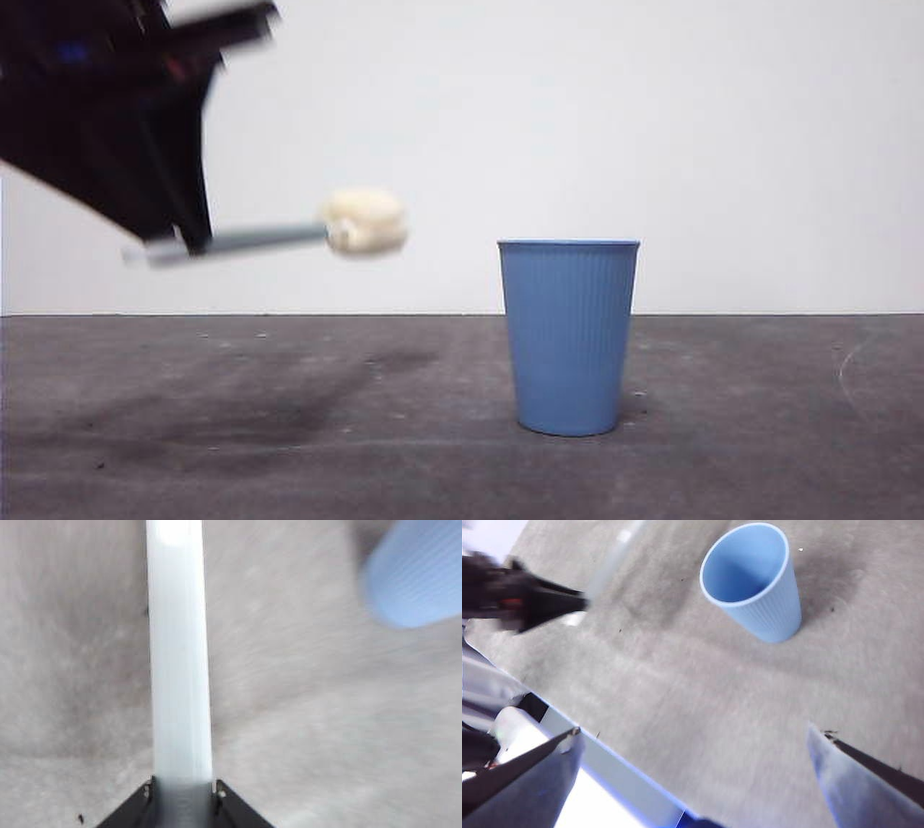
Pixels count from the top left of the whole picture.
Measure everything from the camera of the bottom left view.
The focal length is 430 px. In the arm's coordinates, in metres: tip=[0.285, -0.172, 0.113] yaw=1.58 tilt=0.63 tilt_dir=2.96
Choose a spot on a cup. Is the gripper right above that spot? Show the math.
Cup: pixel (425, 562)
Spot straight below the gripper: (184, 794)
Error right in the image ≈ 0.125 m
Error up in the image ≈ 0.115 m
Image right, in the arm's axes = (cos(yaw), sin(yaw)) = (cos(1.58), sin(1.58)) = (-0.009, 1.000)
Image up, in the arm's axes = (-sin(yaw), cos(yaw)) = (-1.000, -0.009)
Move = error right * image right + error up * image up = 0.125 * (-0.009, 1.000) + 0.115 * (-1.000, -0.009) = (-0.116, 0.124) m
Goal = tip + move = (0.285, -0.172) + (-0.116, 0.124) = (0.169, -0.048) m
Length of the move = sqrt((-0.116)^2 + 0.124^2) = 0.170 m
Lined up (within 0.02 m)? 0.170 >= 0.02, so no
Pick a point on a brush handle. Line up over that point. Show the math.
Brush handle: pixel (179, 669)
Spot straight below the gripper: (184, 794)
Error right in the image ≈ -0.004 m
Error up in the image ≈ 0.034 m
Image right, in the arm's axes = (cos(yaw), sin(yaw)) = (cos(1.58), sin(1.58)) = (-0.009, 1.000)
Image up, in the arm's axes = (-sin(yaw), cos(yaw)) = (-1.000, -0.009)
Move = error right * image right + error up * image up = -0.004 * (-0.009, 1.000) + 0.034 * (-1.000, -0.009) = (-0.034, -0.004) m
Goal = tip + move = (0.285, -0.172) + (-0.034, -0.004) = (0.251, -0.176) m
Length of the move = sqrt((-0.034)^2 + (-0.004)^2) = 0.034 m
Lined up before the move (within 0.02 m)? 0.034 >= 0.02, so no
